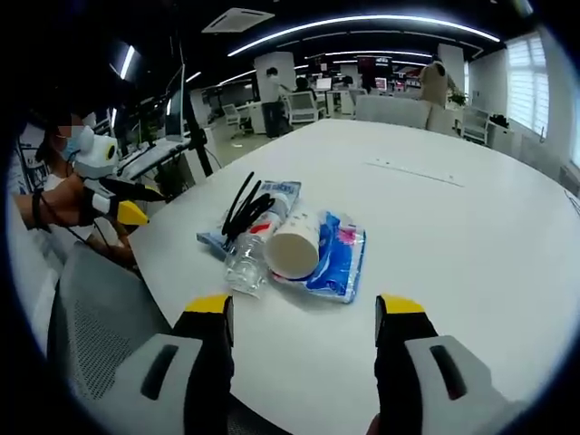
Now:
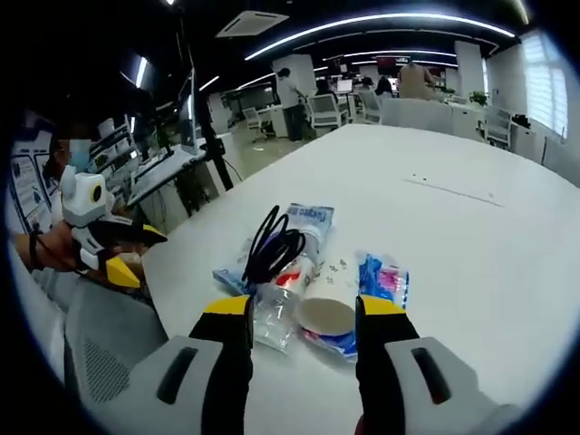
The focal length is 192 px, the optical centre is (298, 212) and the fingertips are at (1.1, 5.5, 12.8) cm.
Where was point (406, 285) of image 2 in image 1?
[363, 240]
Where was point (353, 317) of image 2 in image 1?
[316, 259]
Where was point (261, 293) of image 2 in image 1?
[237, 245]
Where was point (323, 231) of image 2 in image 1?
[291, 200]
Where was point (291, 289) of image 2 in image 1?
[261, 236]
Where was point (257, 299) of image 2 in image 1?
[234, 252]
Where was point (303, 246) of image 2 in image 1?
[272, 204]
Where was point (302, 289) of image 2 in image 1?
[271, 236]
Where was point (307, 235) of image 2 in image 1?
[277, 199]
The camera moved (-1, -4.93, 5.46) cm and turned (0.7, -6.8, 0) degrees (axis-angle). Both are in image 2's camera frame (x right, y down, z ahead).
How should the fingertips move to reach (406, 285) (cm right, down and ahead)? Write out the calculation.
In image 1: (363, 240)
Lens distortion: too large to triangulate
Depth ≈ 21.2 cm
Right of the camera ≈ 14.3 cm
Down from the camera ≈ 9.8 cm
Offset = (right, down, depth) − fingertips = (14.3, 9.8, 21.2) − (1.1, 5.5, 12.8) = (13.2, 4.3, 8.4) cm
Between the fingers? no
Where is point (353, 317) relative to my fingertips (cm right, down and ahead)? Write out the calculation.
In image 1: (316, 259)
Lens distortion: too large to triangulate
Depth ≈ 15.5 cm
Right of the camera ≈ 5.1 cm
Down from the camera ≈ 9.9 cm
Offset = (right, down, depth) − fingertips = (5.1, 9.9, 15.5) − (1.1, 5.5, 12.8) = (4.0, 4.4, 2.7) cm
Between the fingers? no
